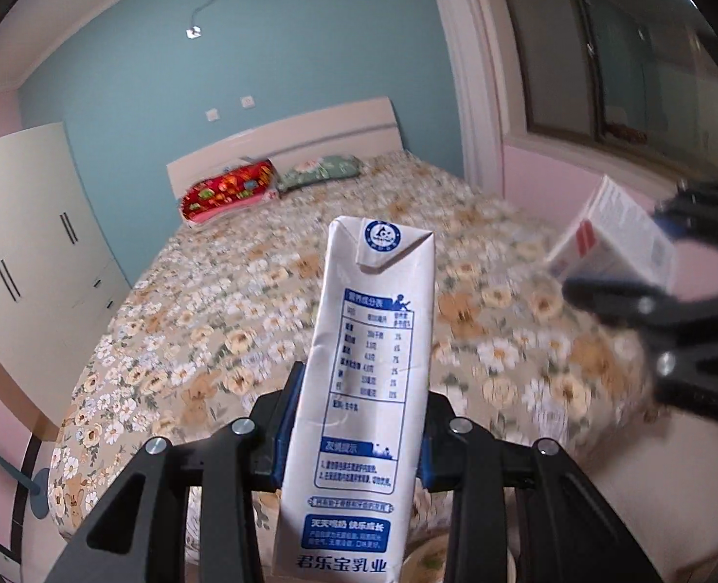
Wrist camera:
<question>From the camera, how far is the spot at pixel (184, 228)?</question>
<answer>Roughly 1.81 meters from the viewpoint.</answer>
<question>distance camera the spot at pixel (433, 83)</question>
<answer>Approximately 1.84 meters.</answer>
<question>camera distance: the spot at pixel (538, 501) less than the spot at pixel (202, 260)? Answer yes or no.</question>
<answer>yes</answer>
<question>Which of these two is further from the camera: the spot at pixel (266, 162), the spot at pixel (380, 191)?</question>
<answer>The spot at pixel (266, 162) is deeper.</answer>
<question>What distance separates the spot at pixel (421, 445) from the camera?</question>
<answer>Estimated at 0.07 meters.</answer>
